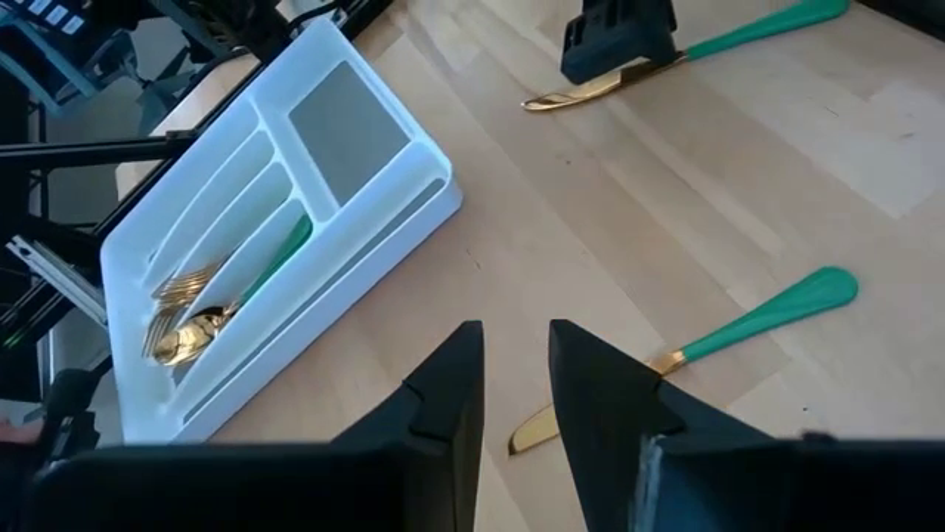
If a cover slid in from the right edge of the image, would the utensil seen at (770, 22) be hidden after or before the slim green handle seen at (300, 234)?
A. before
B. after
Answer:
A. before
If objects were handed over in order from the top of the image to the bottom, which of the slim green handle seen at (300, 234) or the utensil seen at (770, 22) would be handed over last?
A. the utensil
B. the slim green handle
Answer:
B. the slim green handle
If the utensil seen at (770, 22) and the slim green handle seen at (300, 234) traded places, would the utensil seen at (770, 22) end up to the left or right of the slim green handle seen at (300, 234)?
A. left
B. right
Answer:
A. left
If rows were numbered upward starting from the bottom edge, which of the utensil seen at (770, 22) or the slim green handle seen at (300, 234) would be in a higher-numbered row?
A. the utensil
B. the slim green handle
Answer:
A. the utensil
